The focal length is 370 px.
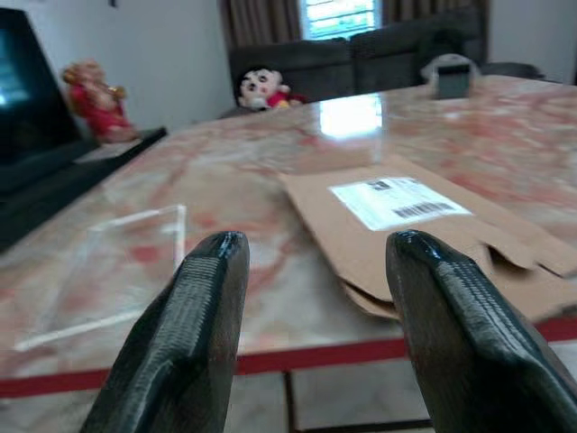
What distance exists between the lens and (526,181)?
36.3 centimetres

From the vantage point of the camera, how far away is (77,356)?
242 millimetres

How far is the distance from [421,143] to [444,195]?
221mm

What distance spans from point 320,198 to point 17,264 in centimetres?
32.8

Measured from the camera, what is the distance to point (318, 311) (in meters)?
0.244

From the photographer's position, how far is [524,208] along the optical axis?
0.316m

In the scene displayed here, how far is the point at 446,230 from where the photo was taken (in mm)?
275

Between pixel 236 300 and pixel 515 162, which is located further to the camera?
pixel 515 162

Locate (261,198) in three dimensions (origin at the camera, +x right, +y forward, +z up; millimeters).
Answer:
(-36, 437, 20)

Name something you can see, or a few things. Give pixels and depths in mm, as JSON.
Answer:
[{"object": "cardboard", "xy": [425, 216], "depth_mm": 298}, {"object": "plastic tray", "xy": [116, 262], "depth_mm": 351}]

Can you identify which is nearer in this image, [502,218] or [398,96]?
[502,218]

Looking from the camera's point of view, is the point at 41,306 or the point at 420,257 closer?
the point at 420,257

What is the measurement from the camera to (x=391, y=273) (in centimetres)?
10.3

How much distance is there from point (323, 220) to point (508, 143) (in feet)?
1.035

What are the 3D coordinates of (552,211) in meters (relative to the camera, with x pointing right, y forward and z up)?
(0.219, 0.304, 0.003)

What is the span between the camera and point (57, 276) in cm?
34.6

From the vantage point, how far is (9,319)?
11.50 inches

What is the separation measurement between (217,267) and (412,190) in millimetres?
311
